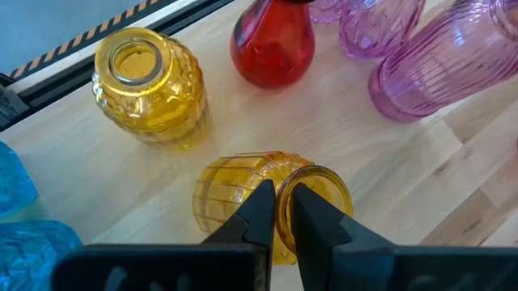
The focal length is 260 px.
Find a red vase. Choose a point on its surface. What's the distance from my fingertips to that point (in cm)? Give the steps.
Where the fingertips would meet: pixel (284, 193), depth ≈ 11.0 cm
Red vase: pixel (272, 41), depth ≈ 18.0 cm
Forward = object depth - fingertip depth = 18.0 - 11.0 = 7.0 cm
Right of the fingertips ≈ -0.2 cm
Down from the fingertips ≈ -9.2 cm
Straight-line distance = √(forward² + right² + down²) = √(7.0² + (-0.2)² + (-9.2)²) = 11.6 cm
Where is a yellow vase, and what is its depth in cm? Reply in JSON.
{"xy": [150, 94], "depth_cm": 12.7}
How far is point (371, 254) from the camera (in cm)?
4.3
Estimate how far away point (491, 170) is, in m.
0.293
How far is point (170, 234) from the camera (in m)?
0.201
